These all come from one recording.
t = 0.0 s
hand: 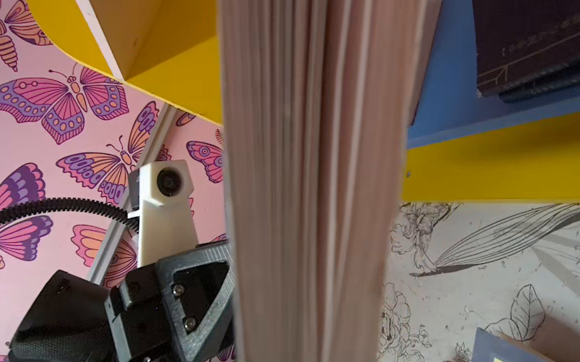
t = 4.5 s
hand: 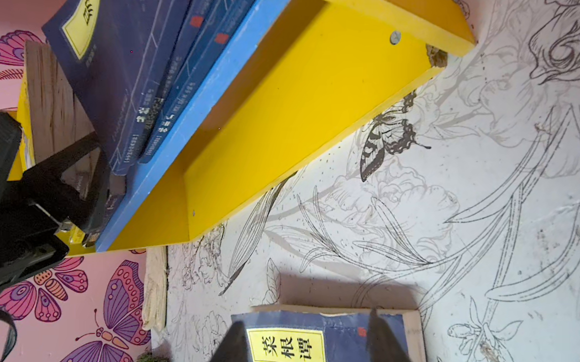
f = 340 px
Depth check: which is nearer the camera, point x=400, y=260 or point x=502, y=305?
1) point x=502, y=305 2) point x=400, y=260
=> 1)
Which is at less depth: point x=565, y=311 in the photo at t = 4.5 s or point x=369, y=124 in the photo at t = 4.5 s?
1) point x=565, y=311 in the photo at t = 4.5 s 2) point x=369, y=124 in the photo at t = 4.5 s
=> 1)
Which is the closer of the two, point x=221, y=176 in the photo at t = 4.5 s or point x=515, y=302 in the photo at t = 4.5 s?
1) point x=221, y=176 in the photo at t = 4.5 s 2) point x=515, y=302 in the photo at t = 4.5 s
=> 2)
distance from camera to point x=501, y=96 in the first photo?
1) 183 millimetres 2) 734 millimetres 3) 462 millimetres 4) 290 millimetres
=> 1)
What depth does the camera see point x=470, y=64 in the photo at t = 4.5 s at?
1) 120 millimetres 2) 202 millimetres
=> 2)
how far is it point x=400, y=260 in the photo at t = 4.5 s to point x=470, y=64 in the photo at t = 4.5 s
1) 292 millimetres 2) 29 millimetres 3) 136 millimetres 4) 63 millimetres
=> 3)
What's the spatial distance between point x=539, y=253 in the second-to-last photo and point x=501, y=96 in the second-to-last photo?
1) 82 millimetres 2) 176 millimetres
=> 2)
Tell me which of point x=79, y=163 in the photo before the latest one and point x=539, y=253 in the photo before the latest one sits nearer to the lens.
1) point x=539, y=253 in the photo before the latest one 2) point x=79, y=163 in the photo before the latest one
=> 1)
